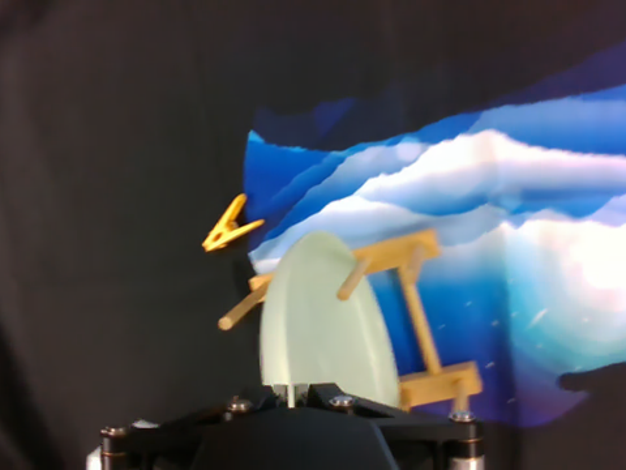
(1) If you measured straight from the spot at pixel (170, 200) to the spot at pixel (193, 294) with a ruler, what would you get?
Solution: 8.7 cm.
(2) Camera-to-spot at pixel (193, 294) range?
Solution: 53.2 cm.
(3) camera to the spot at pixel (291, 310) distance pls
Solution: 33.2 cm.
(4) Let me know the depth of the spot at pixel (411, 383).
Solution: 47.8 cm.
